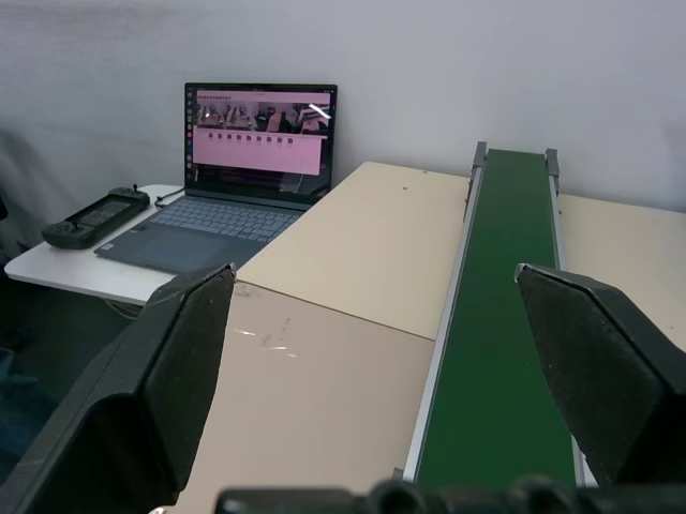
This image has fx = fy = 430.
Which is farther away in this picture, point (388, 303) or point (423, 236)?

point (423, 236)

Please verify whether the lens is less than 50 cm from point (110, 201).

Nope

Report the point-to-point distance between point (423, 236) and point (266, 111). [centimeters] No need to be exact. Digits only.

41

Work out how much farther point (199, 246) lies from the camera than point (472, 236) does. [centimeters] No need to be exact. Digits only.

27

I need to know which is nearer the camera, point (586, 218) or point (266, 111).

point (586, 218)

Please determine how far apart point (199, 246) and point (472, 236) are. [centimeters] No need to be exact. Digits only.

45

